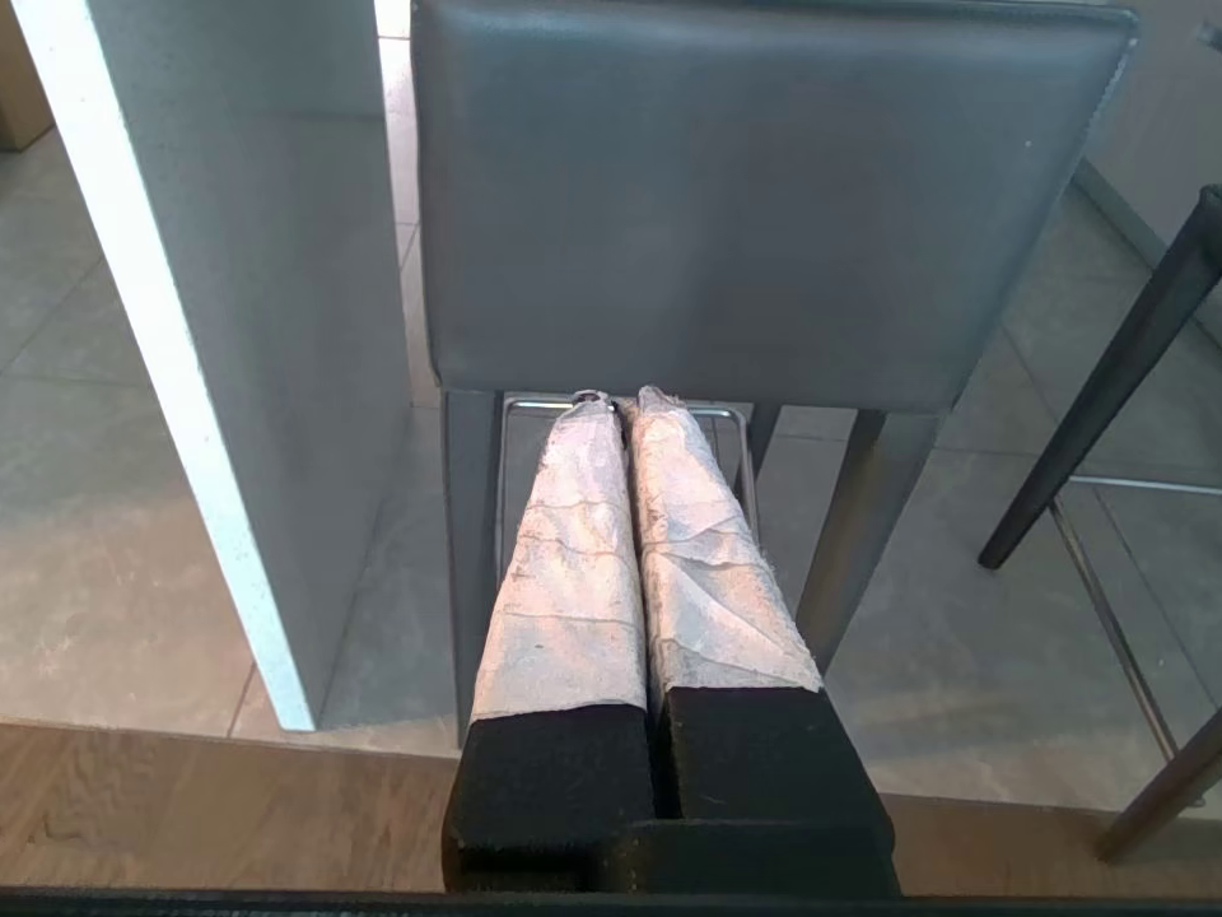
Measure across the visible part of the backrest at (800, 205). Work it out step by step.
True span ≈ 35.3 cm
Endpoints: (420, 205), (1050, 205)
Span in the image = 1050 - 420 = 630 px
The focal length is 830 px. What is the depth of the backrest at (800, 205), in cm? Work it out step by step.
Depth = focal length × true span / span in the image = 830 × 35.3 / 630 = 46.5 cm
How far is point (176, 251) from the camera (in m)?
0.512
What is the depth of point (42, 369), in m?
1.356
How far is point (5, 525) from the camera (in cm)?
111.7
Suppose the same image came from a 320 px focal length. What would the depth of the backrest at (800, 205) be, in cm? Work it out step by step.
Depth = focal length × true span / span in the image = 320 × 35.3 / 630 = 17.9 cm
